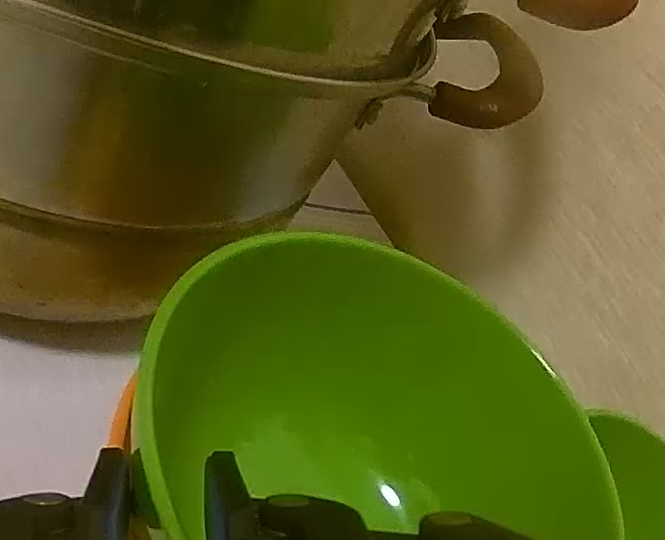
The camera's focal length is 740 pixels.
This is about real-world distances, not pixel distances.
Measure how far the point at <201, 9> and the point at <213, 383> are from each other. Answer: 0.105 m
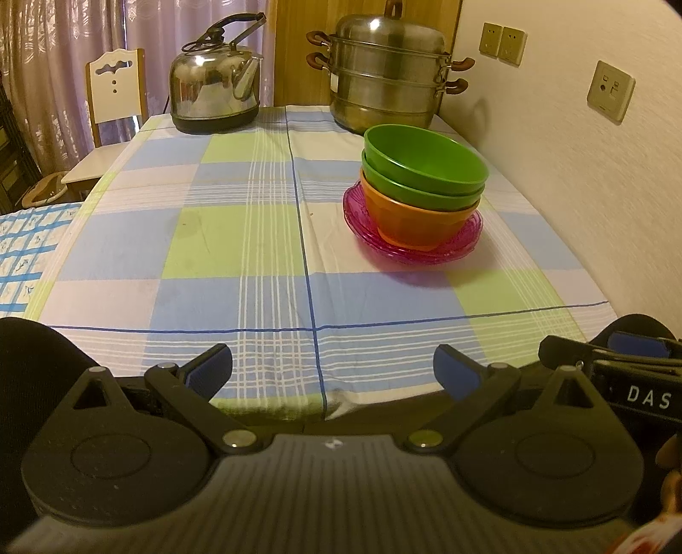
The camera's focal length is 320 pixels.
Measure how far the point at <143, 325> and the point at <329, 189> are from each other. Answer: 0.343 m
